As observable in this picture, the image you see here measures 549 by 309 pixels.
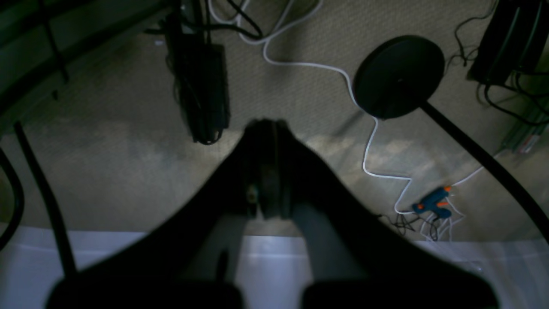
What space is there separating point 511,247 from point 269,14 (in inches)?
74.64

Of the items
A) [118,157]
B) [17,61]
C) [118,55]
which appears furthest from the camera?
[118,157]

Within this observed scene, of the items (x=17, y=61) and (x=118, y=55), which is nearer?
(x=17, y=61)

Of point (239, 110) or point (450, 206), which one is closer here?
point (239, 110)

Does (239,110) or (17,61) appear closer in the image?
(17,61)

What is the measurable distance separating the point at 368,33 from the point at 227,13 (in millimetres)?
320

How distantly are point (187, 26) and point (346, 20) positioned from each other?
1.125ft

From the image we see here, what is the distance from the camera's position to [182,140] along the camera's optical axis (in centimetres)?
72.8

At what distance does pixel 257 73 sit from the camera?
59.0cm

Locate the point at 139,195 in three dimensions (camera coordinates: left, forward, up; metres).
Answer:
(0.519, 0.895, -0.153)

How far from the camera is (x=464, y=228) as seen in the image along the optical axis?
1.21 metres

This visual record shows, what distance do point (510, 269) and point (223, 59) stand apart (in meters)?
1.88

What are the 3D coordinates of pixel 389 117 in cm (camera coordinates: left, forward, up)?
(-32.7, 67.4, 10.7)

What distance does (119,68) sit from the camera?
22.61 inches

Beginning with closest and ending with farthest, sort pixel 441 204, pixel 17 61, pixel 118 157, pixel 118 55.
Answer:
pixel 17 61 < pixel 118 55 < pixel 118 157 < pixel 441 204

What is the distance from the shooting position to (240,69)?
0.58 metres

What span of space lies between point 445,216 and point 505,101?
62.5 centimetres

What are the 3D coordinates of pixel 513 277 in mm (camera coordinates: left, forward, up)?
(-1341, 1296, -691)

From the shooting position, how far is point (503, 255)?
4.474 ft

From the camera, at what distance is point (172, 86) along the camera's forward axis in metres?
0.61

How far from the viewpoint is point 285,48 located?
55.4cm

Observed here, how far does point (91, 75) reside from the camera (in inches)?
22.88

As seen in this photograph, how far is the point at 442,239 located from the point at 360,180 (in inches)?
31.21
